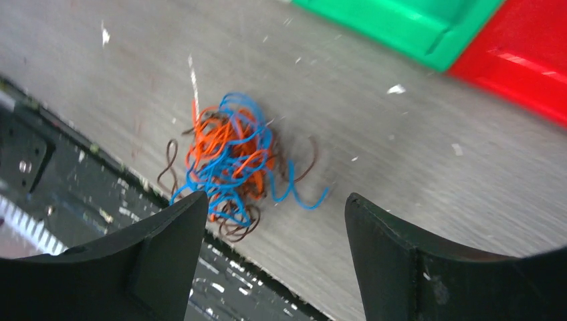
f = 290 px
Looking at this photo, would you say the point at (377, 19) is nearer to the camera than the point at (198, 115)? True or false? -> True.
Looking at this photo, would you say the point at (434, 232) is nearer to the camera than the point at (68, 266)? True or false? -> False.
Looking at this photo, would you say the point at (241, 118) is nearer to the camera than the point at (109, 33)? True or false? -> True.
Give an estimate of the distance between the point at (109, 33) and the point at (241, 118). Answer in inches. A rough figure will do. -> 7 inches.
